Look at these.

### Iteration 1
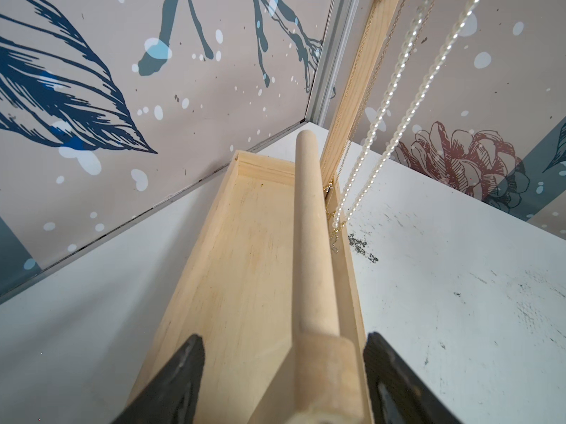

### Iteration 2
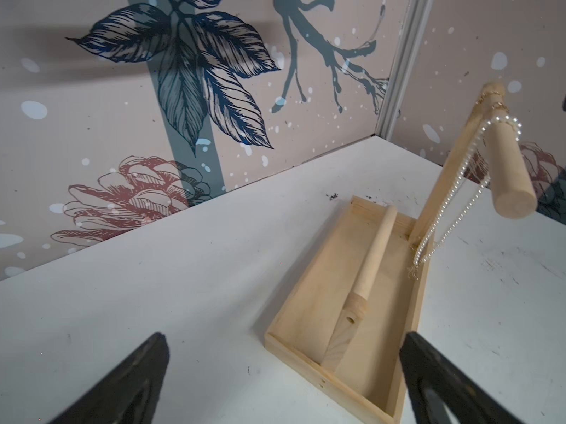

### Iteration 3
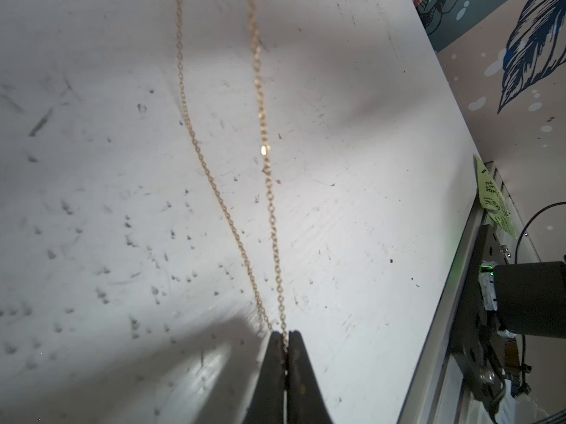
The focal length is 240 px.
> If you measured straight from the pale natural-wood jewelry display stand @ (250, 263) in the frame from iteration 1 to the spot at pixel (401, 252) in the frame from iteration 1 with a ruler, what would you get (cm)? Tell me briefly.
I get 20.0 centimeters.
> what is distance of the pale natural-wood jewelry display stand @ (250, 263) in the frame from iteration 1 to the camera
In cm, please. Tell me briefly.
Maybe 25.5 centimeters.
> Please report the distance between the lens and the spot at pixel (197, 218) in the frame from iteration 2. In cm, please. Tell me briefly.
46.4 centimeters, roughly.
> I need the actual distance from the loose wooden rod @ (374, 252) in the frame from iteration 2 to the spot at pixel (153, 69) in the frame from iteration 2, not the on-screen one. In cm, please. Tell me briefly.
Just about 40.4 centimeters.
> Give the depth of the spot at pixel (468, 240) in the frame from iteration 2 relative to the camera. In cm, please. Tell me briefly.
Roughly 44.5 centimeters.
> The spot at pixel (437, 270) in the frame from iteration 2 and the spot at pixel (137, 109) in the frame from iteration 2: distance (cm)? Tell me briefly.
Roughly 54.7 centimeters.
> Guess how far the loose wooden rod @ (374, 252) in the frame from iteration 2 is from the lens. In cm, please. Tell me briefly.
That's 22.2 centimeters.
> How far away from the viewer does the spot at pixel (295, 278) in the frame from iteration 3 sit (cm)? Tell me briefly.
That's 12.5 centimeters.
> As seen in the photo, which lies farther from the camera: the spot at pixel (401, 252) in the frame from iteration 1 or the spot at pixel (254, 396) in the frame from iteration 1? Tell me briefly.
The spot at pixel (401, 252) in the frame from iteration 1 is the more distant one.
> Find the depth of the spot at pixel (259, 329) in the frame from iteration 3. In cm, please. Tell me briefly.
About 10.8 centimeters from the camera.
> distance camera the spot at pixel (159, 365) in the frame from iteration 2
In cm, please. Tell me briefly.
About 9.0 centimeters from the camera.
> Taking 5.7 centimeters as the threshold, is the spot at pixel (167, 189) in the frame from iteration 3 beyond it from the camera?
Yes
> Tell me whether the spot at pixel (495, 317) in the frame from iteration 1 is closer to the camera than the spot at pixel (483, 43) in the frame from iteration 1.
Yes
